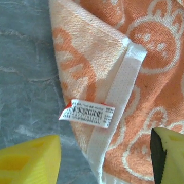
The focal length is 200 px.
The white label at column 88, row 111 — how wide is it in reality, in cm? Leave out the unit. 1.5
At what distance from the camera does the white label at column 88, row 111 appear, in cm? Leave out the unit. 14.7
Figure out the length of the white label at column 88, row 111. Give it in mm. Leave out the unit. 35
